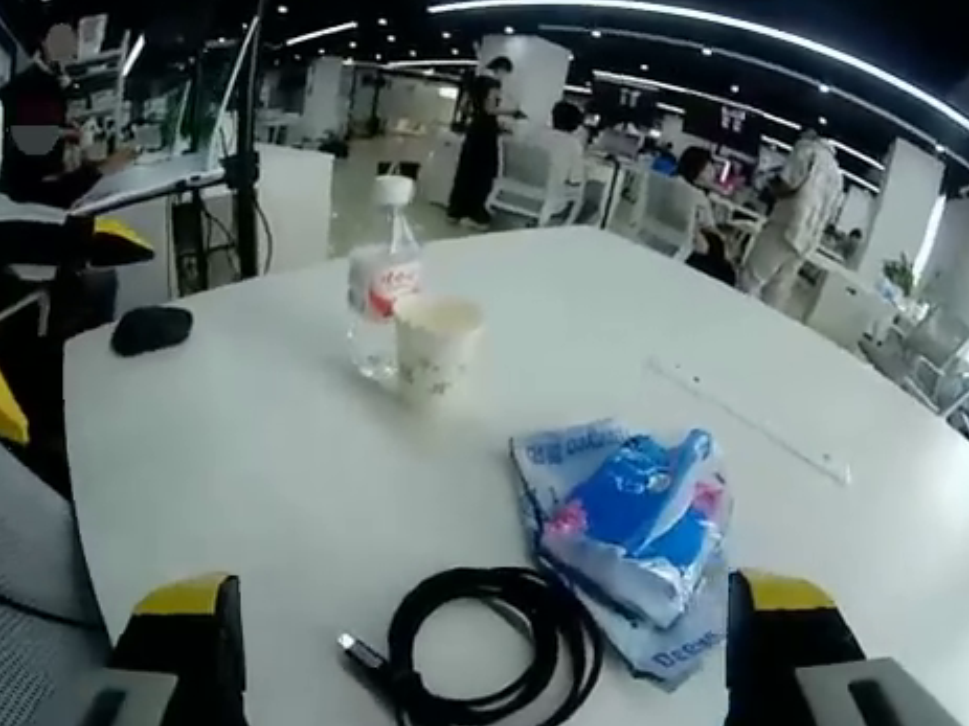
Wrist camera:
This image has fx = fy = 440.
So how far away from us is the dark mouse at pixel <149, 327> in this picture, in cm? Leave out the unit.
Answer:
36.7
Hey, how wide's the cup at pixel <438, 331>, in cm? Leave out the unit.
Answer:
6.2
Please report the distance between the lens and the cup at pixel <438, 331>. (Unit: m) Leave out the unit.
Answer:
0.321
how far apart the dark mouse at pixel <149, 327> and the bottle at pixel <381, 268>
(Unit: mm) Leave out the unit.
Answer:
276
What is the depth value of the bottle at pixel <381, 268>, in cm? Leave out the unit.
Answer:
33.6
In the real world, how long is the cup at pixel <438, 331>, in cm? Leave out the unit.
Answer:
8.7
